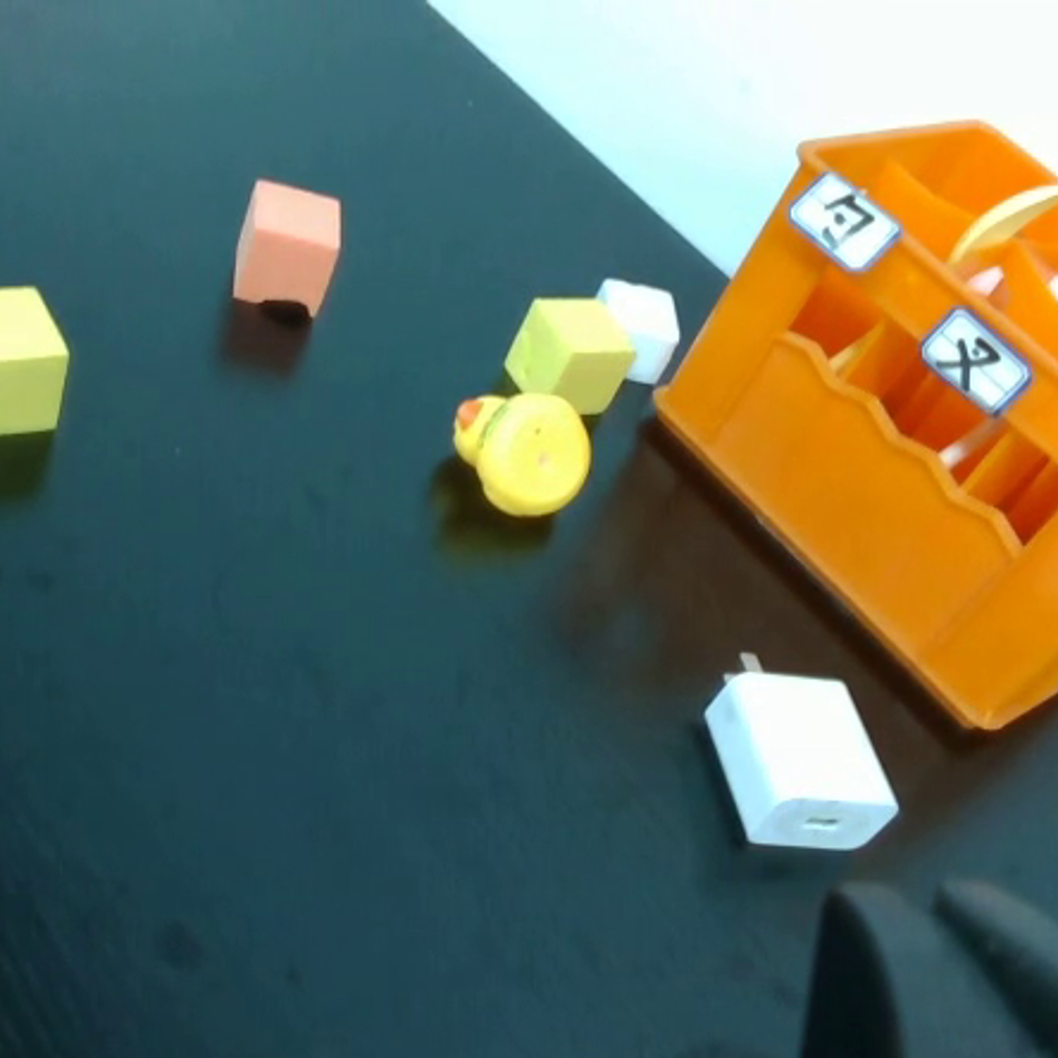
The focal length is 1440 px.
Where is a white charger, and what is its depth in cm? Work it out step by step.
Location: (799, 758)
Endpoints: (769, 673), (830, 851)
Size in the image = sqrt((830 - 769)**2 + (851 - 673)**2) = 188 px
Actual size ~ 6.4 cm
Depth = focal length * actual size / size in the image = 1440 * 6.4 / 188 = 49.0 cm
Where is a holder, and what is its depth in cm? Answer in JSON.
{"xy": [920, 501], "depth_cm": 55.2}
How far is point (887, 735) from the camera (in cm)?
55.3
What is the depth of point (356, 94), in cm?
72.8
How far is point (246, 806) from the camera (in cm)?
43.7
